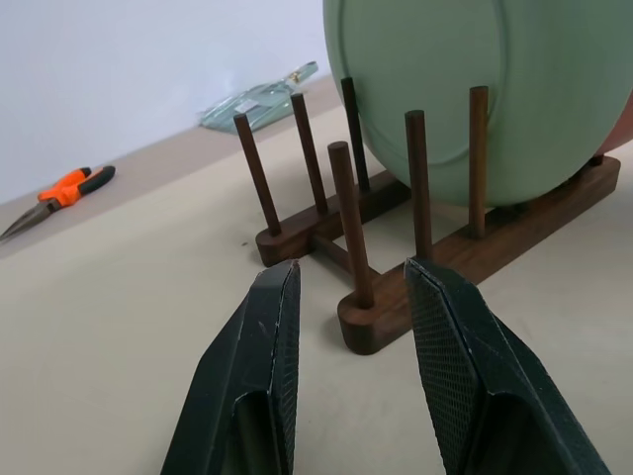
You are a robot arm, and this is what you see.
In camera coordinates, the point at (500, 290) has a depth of 19.4 cm.
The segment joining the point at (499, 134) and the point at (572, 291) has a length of 8.1 cm.
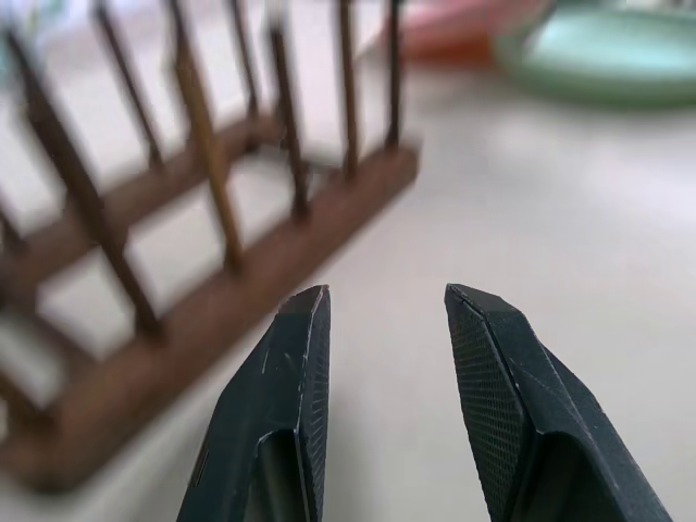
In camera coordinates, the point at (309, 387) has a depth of 6.7 cm.
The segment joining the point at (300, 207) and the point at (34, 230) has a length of 12.9 cm.
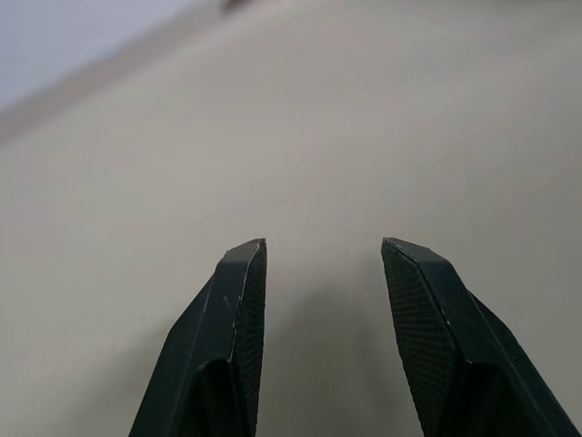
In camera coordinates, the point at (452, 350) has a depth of 6.0 cm.
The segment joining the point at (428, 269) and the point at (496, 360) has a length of 2.0 cm.
